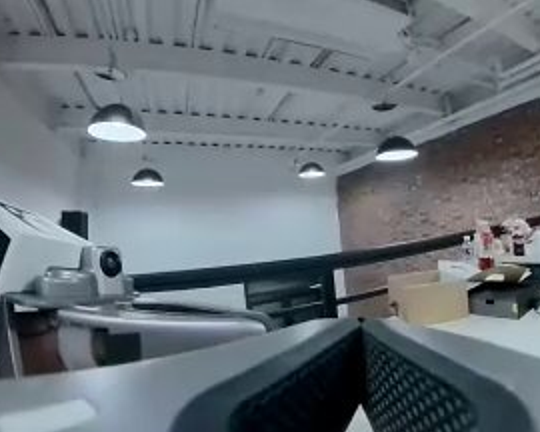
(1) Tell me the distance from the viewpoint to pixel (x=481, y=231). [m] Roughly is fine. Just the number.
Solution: 1.51
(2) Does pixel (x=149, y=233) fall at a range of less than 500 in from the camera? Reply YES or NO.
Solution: YES.
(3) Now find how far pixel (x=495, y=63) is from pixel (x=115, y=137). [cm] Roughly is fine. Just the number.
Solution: 409
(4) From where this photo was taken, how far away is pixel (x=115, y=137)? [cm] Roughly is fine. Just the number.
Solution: 279
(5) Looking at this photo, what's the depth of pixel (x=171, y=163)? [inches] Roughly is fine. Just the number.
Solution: 247
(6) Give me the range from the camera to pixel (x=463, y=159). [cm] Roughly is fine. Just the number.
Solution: 372
